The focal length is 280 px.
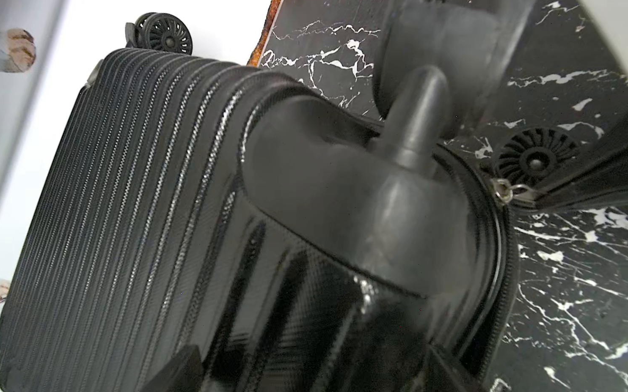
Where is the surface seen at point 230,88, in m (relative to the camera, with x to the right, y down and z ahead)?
(-0.031, -0.038, 0.108)

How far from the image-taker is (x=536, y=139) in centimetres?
22.3

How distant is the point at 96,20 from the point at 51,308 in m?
0.347

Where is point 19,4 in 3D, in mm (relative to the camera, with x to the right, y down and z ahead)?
(-329, -201, 322)

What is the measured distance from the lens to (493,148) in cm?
24.1

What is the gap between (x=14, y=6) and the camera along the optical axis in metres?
0.320

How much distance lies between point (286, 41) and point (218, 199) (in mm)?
411

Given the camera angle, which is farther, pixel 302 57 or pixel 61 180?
pixel 302 57

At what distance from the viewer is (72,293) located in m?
0.171

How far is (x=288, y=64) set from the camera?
0.431 meters

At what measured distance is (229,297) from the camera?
9.2 centimetres

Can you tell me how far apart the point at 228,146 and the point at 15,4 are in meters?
0.414

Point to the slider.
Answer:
(505,188)

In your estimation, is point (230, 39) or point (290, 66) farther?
point (230, 39)

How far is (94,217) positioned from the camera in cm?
16.5

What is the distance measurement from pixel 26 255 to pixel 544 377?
0.413 meters

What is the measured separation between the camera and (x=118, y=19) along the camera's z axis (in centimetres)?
38.2

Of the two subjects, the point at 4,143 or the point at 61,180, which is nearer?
the point at 61,180
